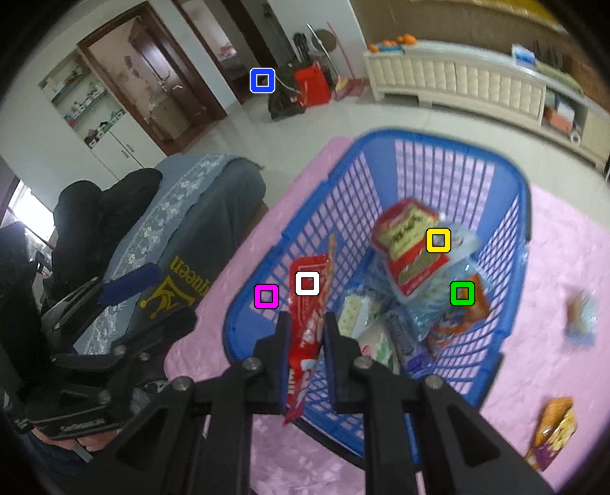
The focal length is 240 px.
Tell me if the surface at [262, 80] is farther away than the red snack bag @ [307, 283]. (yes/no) Yes.
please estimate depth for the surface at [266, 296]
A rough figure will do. 183mm.
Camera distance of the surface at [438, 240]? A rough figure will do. 167mm.
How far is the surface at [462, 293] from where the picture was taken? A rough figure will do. 148mm.
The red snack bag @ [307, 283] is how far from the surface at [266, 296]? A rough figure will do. 71mm.
